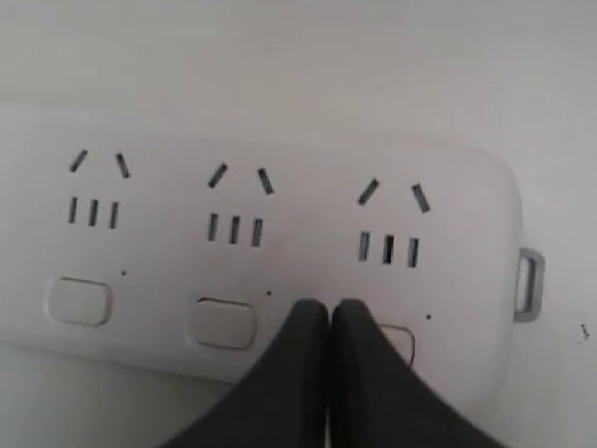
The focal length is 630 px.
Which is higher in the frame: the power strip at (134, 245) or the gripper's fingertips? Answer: the power strip at (134, 245)
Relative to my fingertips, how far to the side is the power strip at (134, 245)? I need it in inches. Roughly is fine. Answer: left: 2
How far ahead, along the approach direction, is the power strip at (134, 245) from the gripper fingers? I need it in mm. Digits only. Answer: 48
